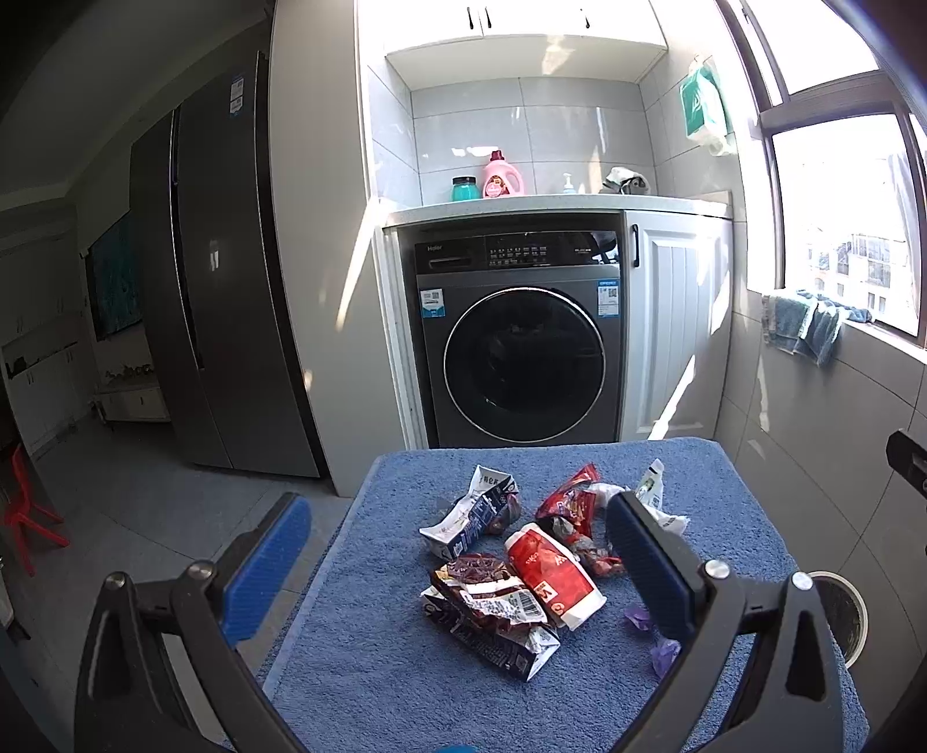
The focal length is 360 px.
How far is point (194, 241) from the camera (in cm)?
99.0
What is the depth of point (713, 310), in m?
0.920
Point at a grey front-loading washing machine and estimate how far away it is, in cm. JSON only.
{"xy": [522, 314], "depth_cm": 97.7}
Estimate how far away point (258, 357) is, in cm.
113.9
